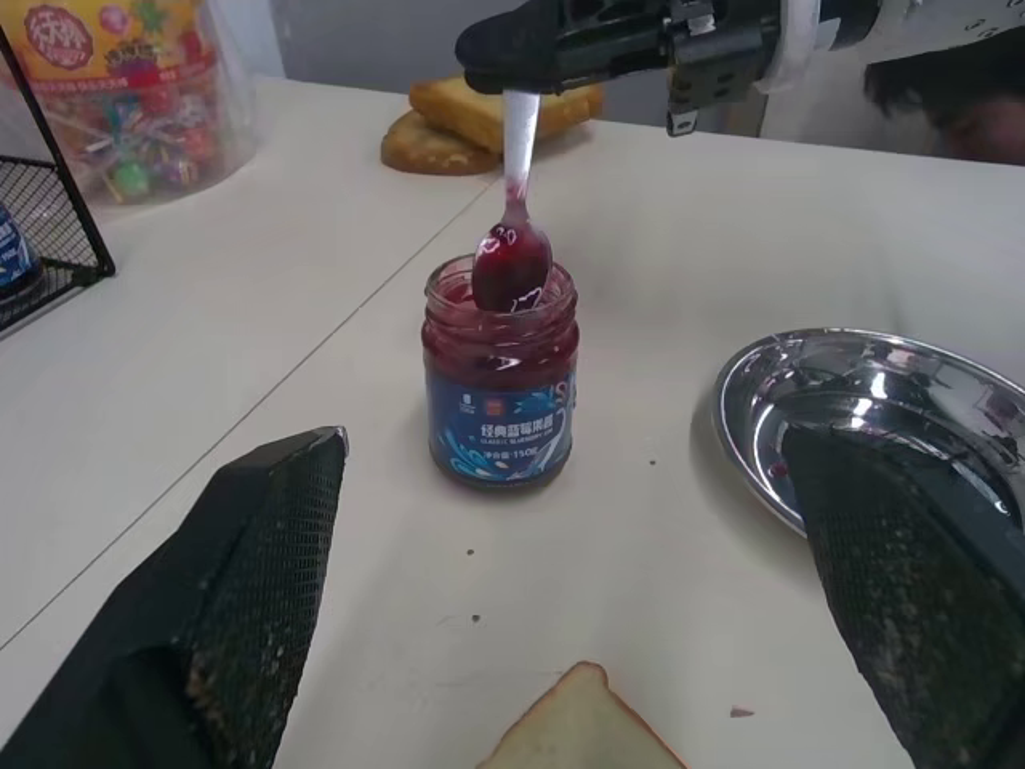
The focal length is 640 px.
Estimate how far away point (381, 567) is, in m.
0.224
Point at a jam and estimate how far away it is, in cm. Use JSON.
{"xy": [500, 367], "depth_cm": 20.8}
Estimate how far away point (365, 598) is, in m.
0.214
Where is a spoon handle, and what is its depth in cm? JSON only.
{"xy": [521, 104], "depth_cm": 22.6}
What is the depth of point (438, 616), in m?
0.209
